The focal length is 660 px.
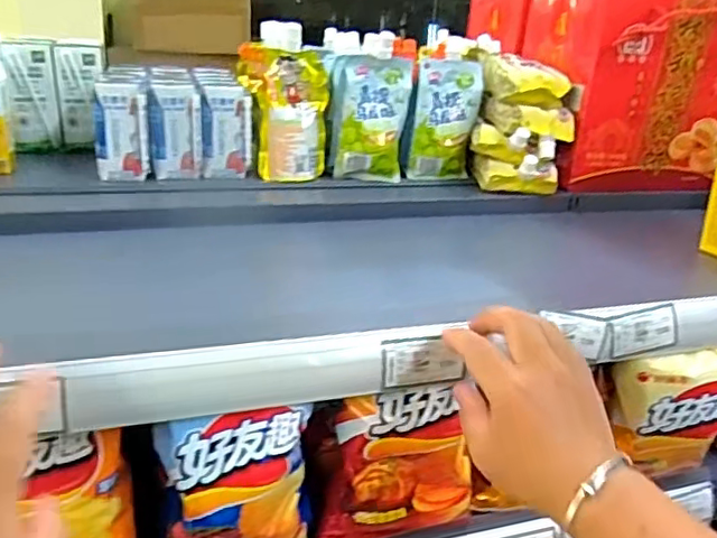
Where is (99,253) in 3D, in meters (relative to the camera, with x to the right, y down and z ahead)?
(-0.322, -0.019, 0.821)

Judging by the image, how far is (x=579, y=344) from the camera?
495 mm

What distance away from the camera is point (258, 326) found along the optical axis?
885 millimetres

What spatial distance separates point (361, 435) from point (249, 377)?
0.306 feet

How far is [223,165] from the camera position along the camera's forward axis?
0.757 metres

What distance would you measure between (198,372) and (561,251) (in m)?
0.552

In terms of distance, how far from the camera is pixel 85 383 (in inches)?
15.23

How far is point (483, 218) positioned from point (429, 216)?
6.7cm

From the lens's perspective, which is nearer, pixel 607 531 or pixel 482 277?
pixel 607 531

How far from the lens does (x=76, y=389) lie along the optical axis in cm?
38.4

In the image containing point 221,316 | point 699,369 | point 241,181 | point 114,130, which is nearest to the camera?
point 699,369

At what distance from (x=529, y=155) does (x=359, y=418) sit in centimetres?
43.3

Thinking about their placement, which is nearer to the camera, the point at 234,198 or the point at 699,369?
the point at 699,369

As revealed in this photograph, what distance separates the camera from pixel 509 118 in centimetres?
79.4

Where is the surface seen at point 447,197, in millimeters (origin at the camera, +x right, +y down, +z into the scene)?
(111, -89, 822)

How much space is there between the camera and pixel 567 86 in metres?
0.778

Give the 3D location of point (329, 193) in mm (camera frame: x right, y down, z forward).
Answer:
(-35, -92, 802)

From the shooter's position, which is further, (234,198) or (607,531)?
(234,198)

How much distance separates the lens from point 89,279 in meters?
0.825

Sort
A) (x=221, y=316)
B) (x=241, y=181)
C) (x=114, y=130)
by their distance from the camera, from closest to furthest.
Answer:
(x=114, y=130) < (x=241, y=181) < (x=221, y=316)

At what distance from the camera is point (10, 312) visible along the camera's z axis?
2.574 ft

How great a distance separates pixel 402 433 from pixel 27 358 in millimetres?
555

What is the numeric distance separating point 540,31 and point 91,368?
745 millimetres
